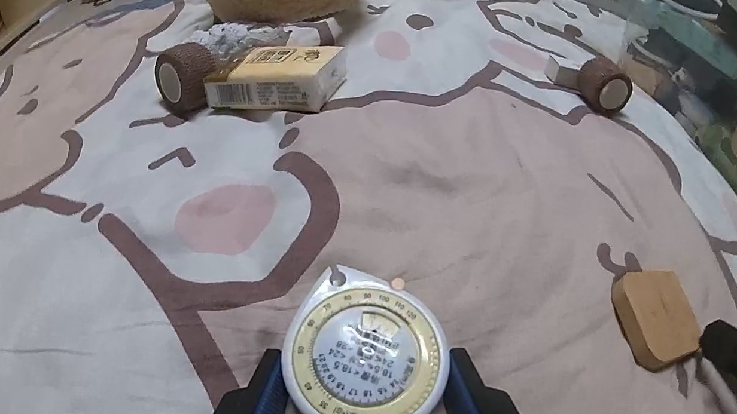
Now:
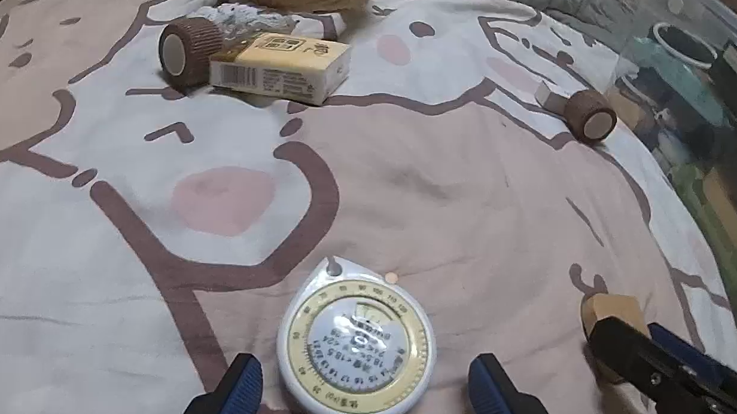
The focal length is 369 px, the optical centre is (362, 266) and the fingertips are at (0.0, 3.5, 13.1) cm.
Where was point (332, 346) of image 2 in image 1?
[338, 359]
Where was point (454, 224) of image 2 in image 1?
[465, 218]
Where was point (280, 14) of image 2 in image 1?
[271, 26]
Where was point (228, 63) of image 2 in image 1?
[221, 83]
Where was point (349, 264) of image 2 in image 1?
[353, 273]
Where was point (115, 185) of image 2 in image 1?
[121, 216]
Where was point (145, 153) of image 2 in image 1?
[149, 182]
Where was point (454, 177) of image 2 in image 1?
[463, 167]
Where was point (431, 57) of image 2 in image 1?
[431, 48]
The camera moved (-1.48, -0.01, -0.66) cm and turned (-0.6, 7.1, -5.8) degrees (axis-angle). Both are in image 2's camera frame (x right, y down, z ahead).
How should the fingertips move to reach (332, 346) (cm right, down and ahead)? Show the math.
In image 1: (338, 359)
Lens distortion: small
Corrected for the turn = (338, 359) rotated by (0.6, -7.1, 5.8) degrees = (282, 351)
Parallax in x = 282 − 332 = -50 px
Pixels from centre = 282 − 362 = -80 px
Depth = (focal length × move right − pixels from centre × move ahead) / parallax = (369 × (-1.48) − (-80) × (-0.66)) / (-50) = (-546.12 − 52.8) / (-50) = -598.92 / (-50) = 12.0 cm
Right of the camera = (x − centre x) × depth / focal length = (332 − 362) × 12.0 / 369 = -1.0 cm
Down from the camera = (y − centre y) × depth / focal length = (346 − 266) × 12.0 / 369 = 2.6 cm
From the fingertips = (right, down, depth) − fingertips = (-1.0, 2.6, 12.0) − (0.0, 3.5, 13.1) = (-1.0, -0.9, -1.1) cm
Between the fingers? maybe
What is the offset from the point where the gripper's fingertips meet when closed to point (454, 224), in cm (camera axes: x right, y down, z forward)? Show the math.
In image 1: (465, 218)
Lens distortion: small
Corrected for the turn = (465, 218) rotated by (0.6, -7.1, 5.8) degrees = (422, 224)
Parallax in x = 422 − 454 = -32 px
Pixels from centre = 422 − 362 = 60 px
Depth = (focal length × move right − pixels from centre × move ahead) / parallax = (369 × (-1.48) − 60 × (-0.66)) / (-32) = (-546.12 − (-39.6)) / (-32) = -506.52 / (-32) = 15.8 cm
Right of the camera = (x − centre x) × depth / focal length = (454 − 362) × 15.8 / 369 = 3.9 cm
Down from the camera = (y − centre y) × depth / focal length = (224 − 266) × 15.8 / 369 = -1.8 cm
From the fingertips = (right, down, depth) − fingertips = (3.9, -1.8, 15.8) − (0.0, 3.5, 13.1) = (3.9, -5.3, 2.7) cm
Between the fingers? no
